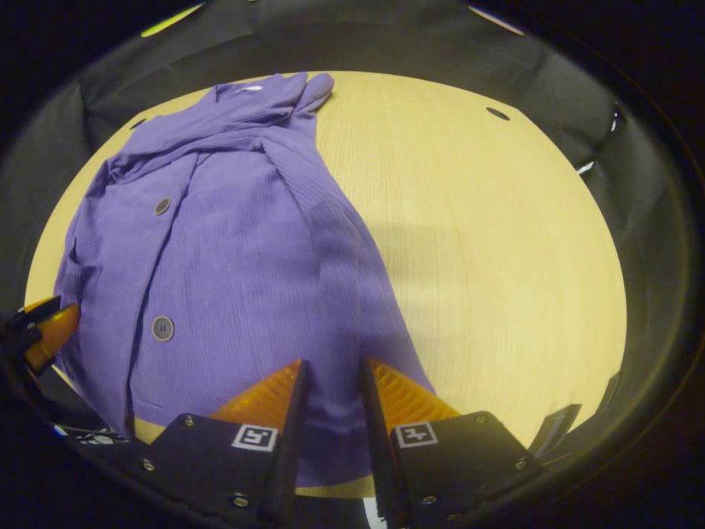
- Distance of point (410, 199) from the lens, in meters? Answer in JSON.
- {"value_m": 0.199}
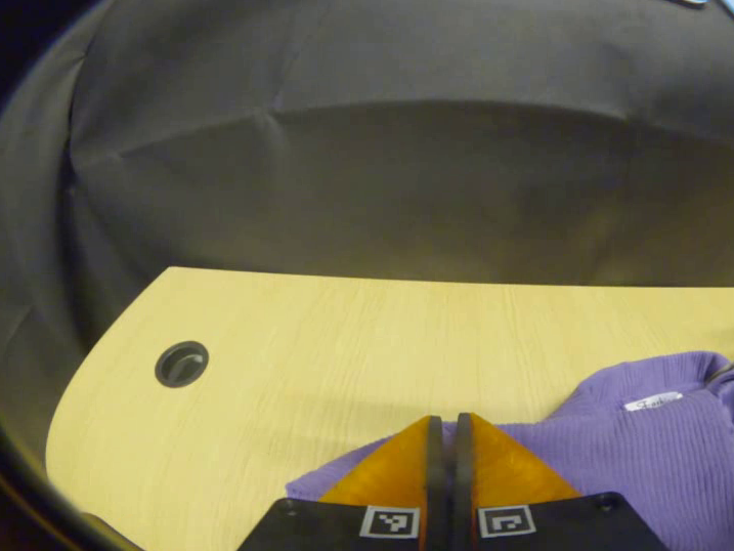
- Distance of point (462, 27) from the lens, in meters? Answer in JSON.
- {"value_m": 0.178}
